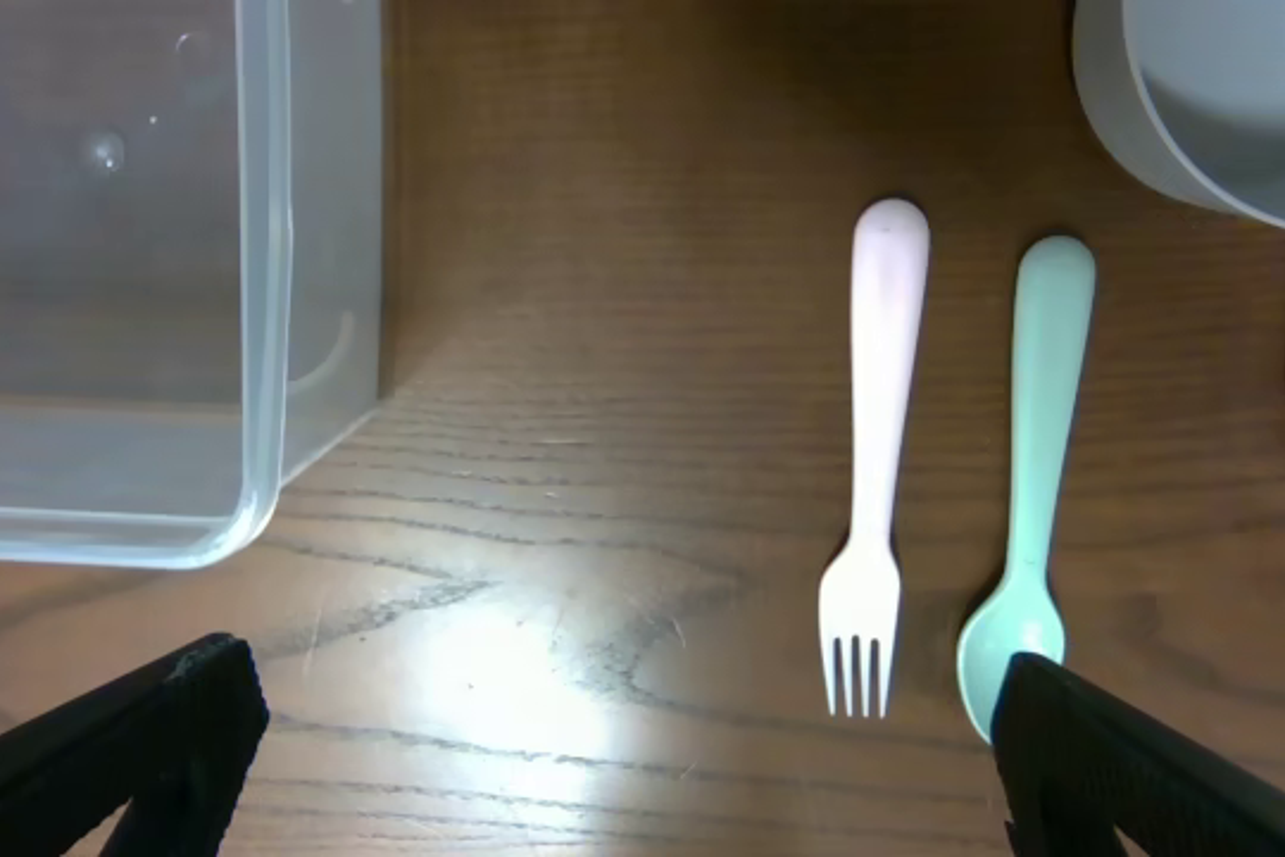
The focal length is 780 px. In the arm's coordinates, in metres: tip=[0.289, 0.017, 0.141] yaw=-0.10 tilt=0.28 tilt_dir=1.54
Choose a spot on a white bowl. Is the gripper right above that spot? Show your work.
White bowl: pixel (1243, 108)
Where the gripper would land: (629, 462)
Offset right in the image ≈ 0.175 m
Offset up in the image ≈ 0.106 m
Image right, in the arm's axes = (cos(yaw), sin(yaw)) = (cos(-0.10), sin(-0.10)) = (0.995, -0.100)
Image up, in the arm's axes = (-sin(yaw), cos(yaw)) = (0.100, 0.995)
Move = offset right · image right + offset up · image up = 0.175 · (0.995, -0.100) + 0.106 · (0.100, 0.995) = (0.185, 0.088) m
New position = tip + move = (0.289, 0.017) + (0.185, 0.088) = (0.474, 0.105) m
Distance to move = √(0.185² + 0.088²) = 0.205 m
Lined up (within 0.02 m)? 0.205 ≥ 0.02, so no
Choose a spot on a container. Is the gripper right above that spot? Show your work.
Container: pixel (303, 286)
Where the gripper would land: (629, 462)
Offset right in the image ≈ -0.102 m
Offset up in the image ≈ 0.055 m
Image right, in the arm's axes = (cos(yaw), sin(yaw)) = (cos(-0.10), sin(-0.10)) = (0.995, -0.100)
Image up, in the arm's axes = (-sin(yaw), cos(yaw)) = (0.100, 0.995)
Move = offset right · image right + offset up · image up = -0.102 · (0.995, -0.100) + 0.055 · (0.100, 0.995) = (-0.096, 0.065) m
New position = tip + move = (0.289, 0.017) + (-0.096, 0.065) = (0.193, 0.082) m
Distance to move = √((-0.096)² + 0.065²) = 0.116 m
Lined up (within 0.02 m)? 0.116 ≥ 0.02, so no
